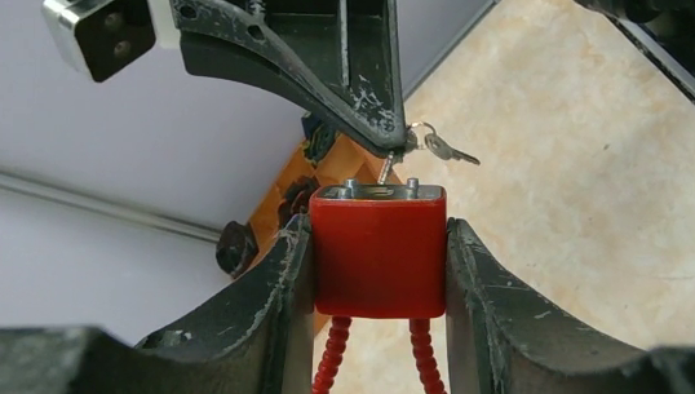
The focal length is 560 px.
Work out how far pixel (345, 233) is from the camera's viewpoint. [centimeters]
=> approximately 13.4 centimeters
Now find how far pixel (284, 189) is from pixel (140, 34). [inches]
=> approximately 26.1 inches
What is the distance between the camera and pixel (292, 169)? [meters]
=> approximately 0.937 meters
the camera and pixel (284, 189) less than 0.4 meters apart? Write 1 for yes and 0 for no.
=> 0
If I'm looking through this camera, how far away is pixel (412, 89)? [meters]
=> approximately 0.847 meters
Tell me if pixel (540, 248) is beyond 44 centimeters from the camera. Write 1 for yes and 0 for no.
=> 1
